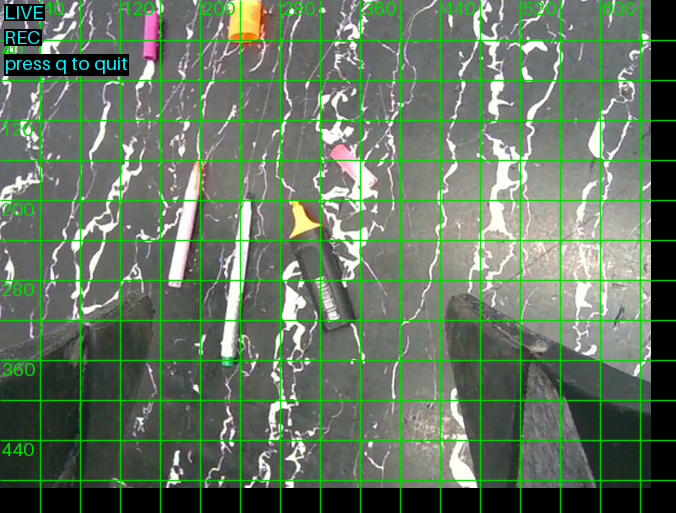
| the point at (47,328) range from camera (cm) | 47.6 |
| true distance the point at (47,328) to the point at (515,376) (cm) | 48.0 |
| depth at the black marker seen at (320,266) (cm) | 37.8 |
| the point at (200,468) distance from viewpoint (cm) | 40.8 |
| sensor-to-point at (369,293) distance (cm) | 37.6 |
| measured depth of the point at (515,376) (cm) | 9.6 |
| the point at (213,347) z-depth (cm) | 41.5 |
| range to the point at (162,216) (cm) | 44.5 |
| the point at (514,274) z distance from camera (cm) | 34.5 |
